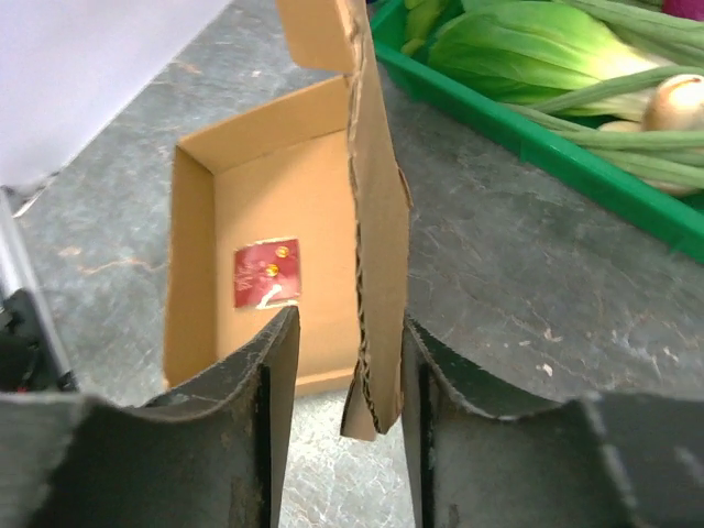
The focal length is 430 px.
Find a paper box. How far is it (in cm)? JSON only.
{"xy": [297, 175], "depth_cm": 43.1}
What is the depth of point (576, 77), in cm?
30.5
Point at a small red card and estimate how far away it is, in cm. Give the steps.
Location: (267, 266)
Opposite edges: (267, 241), (267, 307)
Span in the image = 307 - 241 = 66 px
True span ≈ 6.5 cm
Depth = focal length · true span / span in the image = 430 · 6.5 / 66 = 42.3 cm
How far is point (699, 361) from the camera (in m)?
0.273
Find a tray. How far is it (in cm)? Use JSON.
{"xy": [673, 220], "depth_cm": 25.2}
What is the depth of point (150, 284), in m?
0.467
